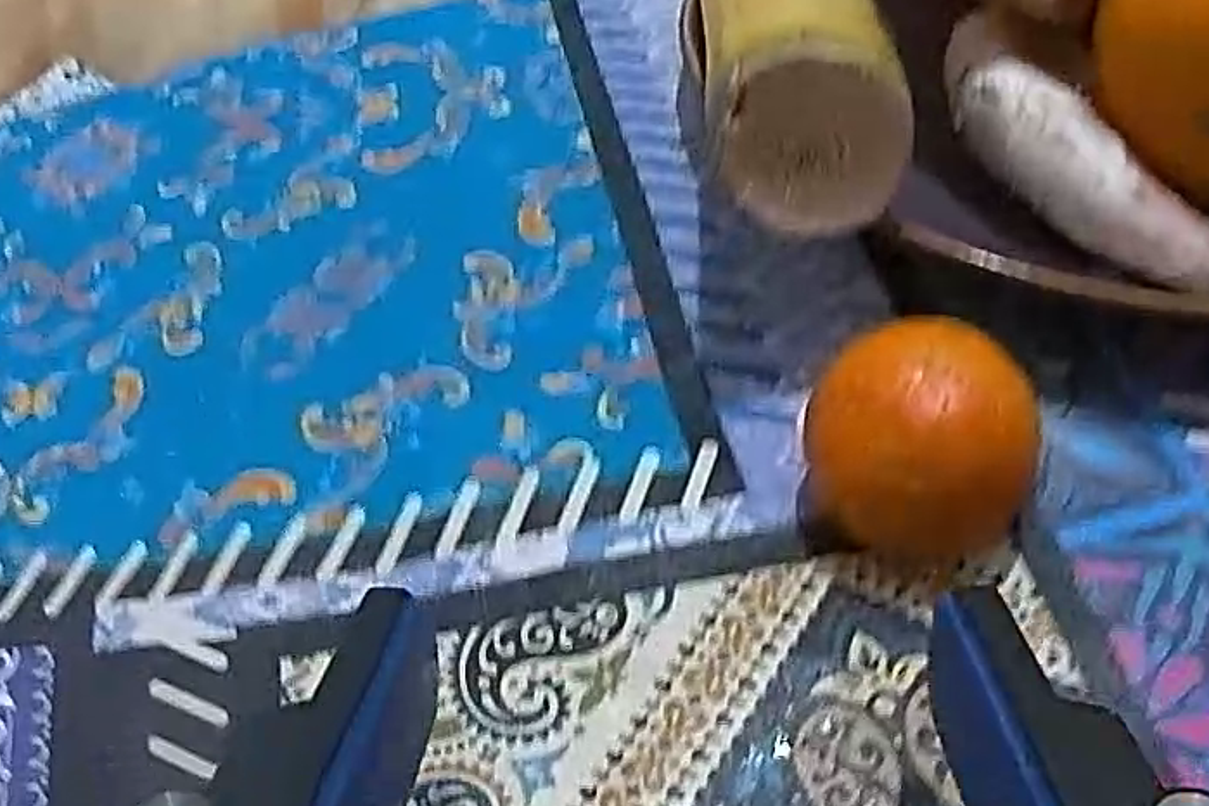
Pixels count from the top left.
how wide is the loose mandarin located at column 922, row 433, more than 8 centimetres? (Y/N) N.
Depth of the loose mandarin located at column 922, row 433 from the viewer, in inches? 5.9 inches.
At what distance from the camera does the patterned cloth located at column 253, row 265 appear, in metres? 0.213 metres.
